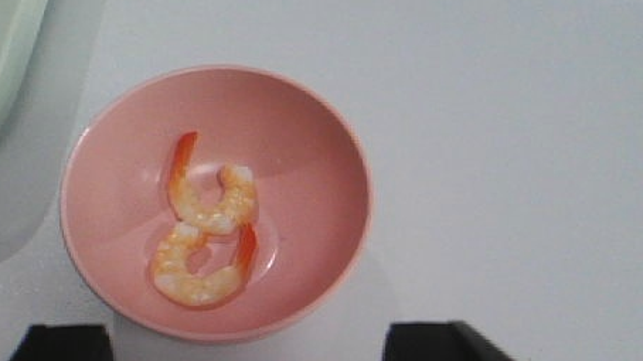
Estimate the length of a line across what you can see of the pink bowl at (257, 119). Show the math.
Real span ≈ 13.3 cm
Opposite edges: (61, 203), (370, 203)
Apparent span = 370 - 61 = 309 px
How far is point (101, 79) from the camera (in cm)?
40.8
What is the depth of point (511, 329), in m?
0.332
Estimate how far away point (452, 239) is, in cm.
35.5
